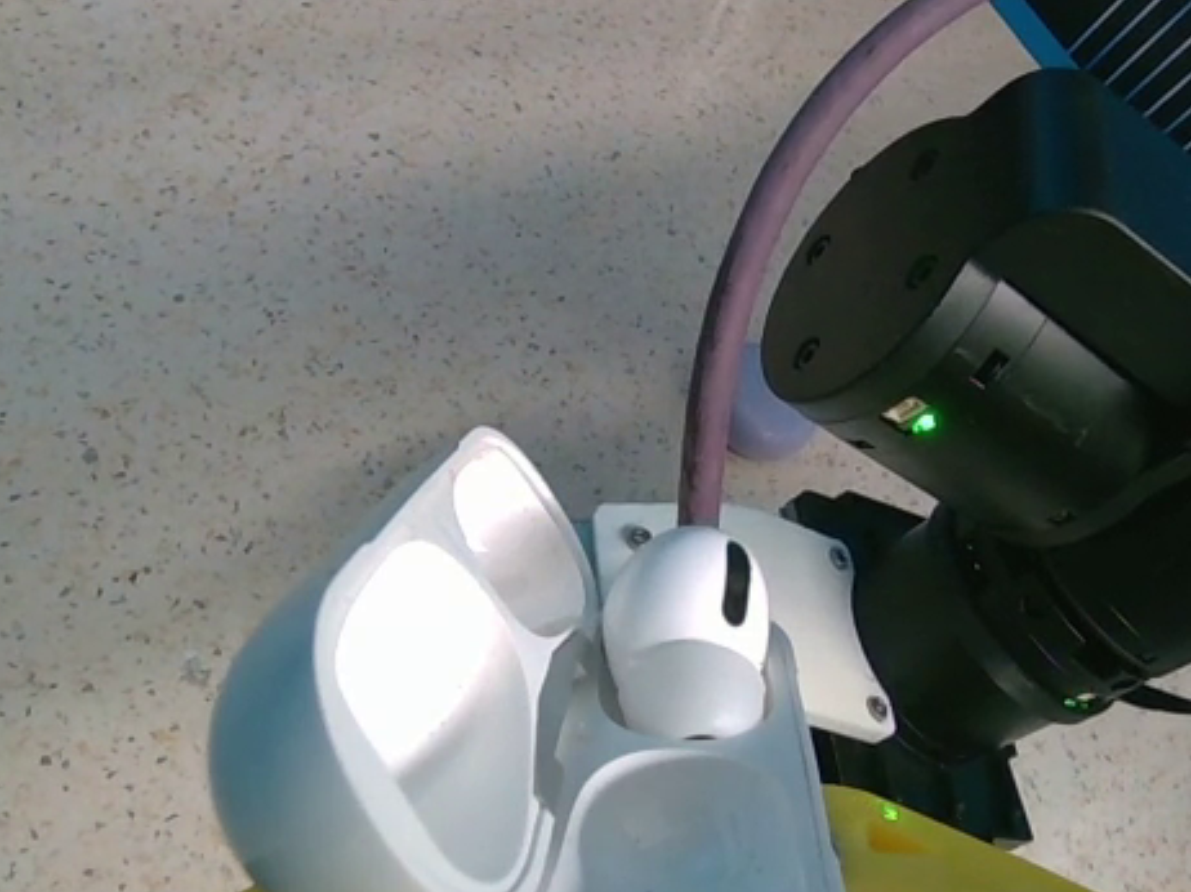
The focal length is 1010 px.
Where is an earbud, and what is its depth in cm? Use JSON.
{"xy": [687, 609], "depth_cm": 8.3}
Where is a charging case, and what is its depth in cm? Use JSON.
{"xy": [429, 766], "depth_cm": 6.0}
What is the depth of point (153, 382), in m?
0.306
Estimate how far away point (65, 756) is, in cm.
25.2
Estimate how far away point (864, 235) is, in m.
0.177
